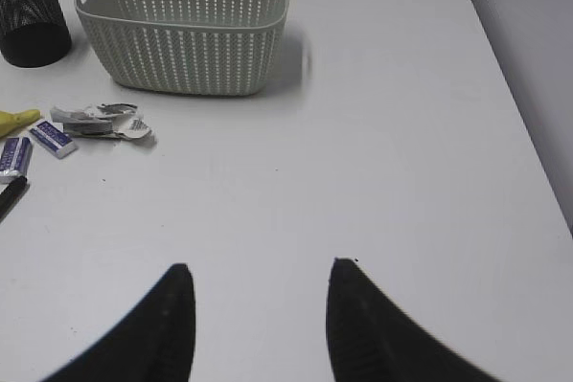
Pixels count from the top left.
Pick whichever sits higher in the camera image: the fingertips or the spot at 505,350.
the fingertips

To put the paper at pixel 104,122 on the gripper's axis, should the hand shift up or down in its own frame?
down

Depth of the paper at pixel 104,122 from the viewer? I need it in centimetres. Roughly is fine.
roughly 45 cm

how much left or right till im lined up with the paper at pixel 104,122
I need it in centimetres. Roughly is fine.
left: 14 cm

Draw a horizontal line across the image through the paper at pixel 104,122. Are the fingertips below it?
yes

